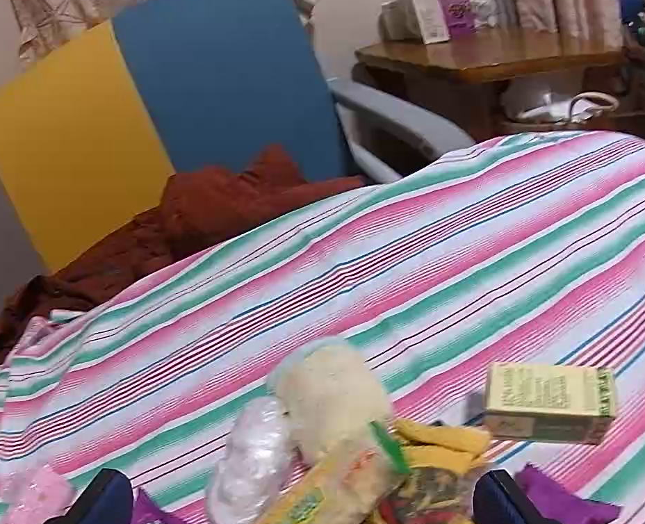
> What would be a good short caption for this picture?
Packaged items on striped fabric
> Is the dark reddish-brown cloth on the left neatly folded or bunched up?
It is bunched up in a loose, crumpled heap.
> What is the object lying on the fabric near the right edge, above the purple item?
It is a small pale yellow-green box with printing on it.
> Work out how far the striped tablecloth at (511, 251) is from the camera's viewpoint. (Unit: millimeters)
~331 millimeters
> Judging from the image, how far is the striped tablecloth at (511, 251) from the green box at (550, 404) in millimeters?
~170 millimeters
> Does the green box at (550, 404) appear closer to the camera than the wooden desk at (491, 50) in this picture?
yes
